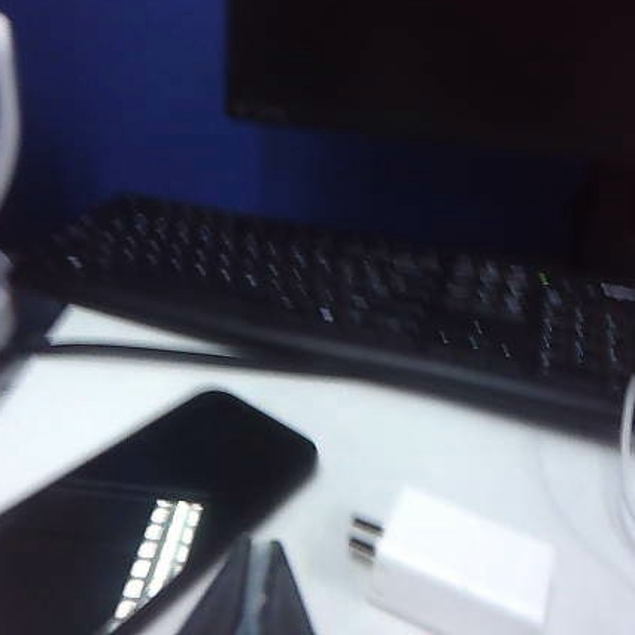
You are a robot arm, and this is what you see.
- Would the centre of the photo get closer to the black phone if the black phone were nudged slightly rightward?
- yes
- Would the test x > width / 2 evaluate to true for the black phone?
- no
